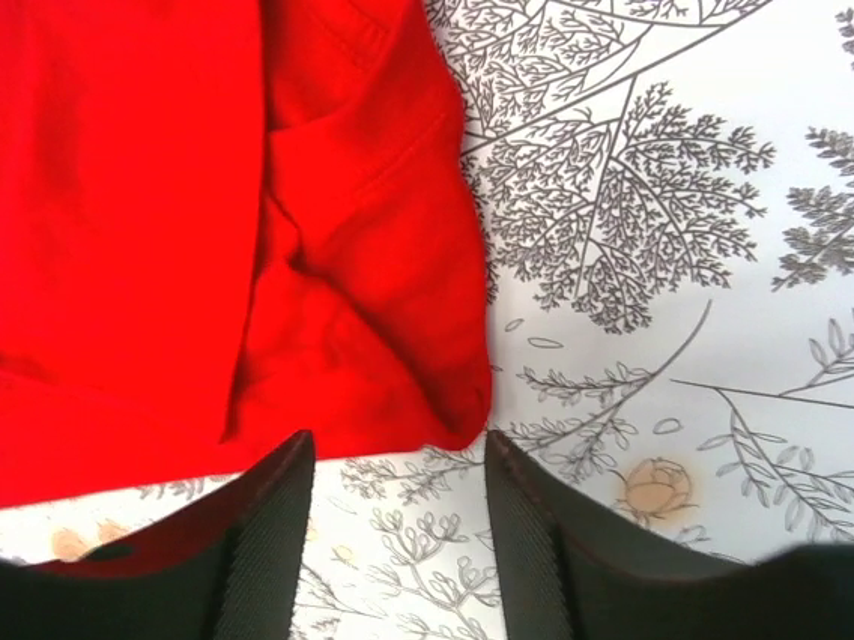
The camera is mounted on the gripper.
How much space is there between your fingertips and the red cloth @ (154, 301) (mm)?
108 millimeters
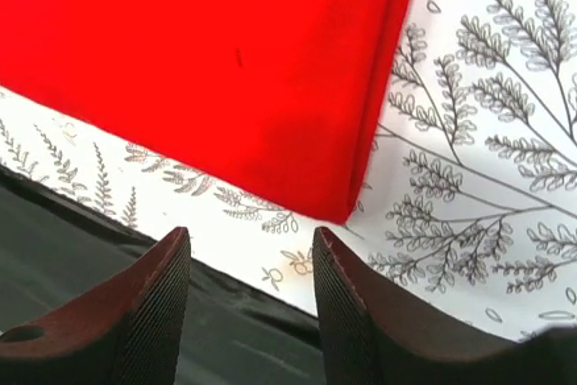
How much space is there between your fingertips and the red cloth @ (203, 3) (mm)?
80 millimeters
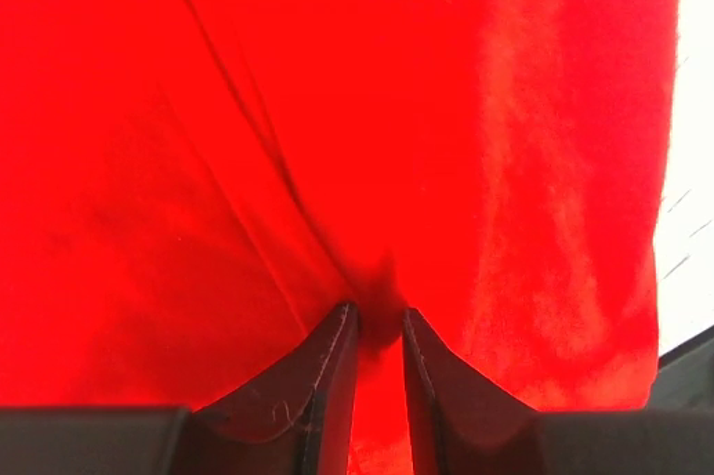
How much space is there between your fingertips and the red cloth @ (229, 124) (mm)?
64 millimeters
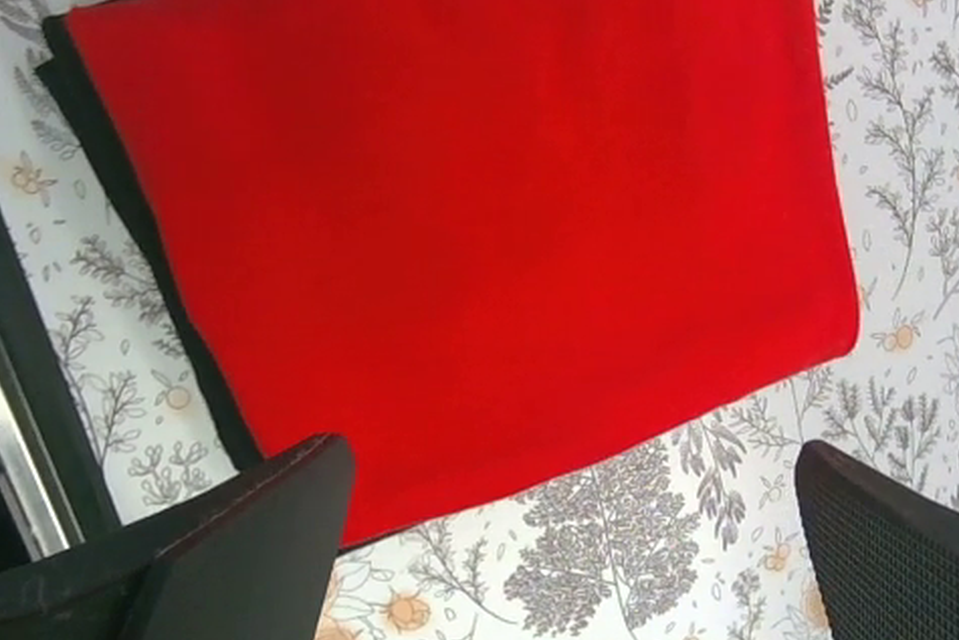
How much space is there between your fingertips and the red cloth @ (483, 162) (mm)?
161 millimeters
